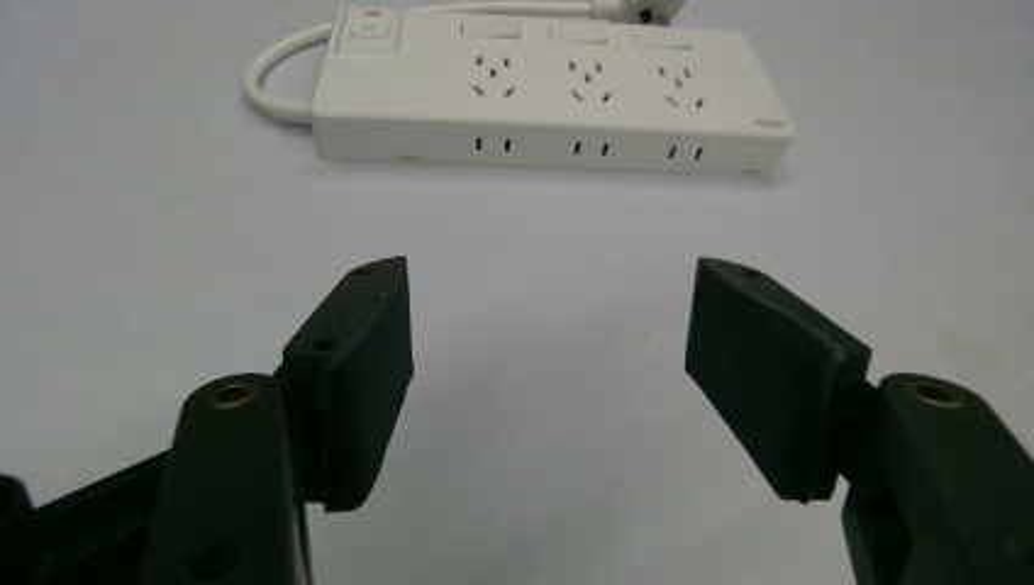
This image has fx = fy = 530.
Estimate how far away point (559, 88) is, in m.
0.240
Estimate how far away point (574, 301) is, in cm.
20.5
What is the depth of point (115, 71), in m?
0.258
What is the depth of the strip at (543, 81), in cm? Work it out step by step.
True size ≈ 25.5 cm
Endpoints: (248, 71), (774, 90)
Size in pixels = sqrt((774 - 248)^2 + (90 - 71)^2) = 526 px
Depth = focal length * true size / size in pixels = 530 * 25.5 / 526 = 25.7 cm
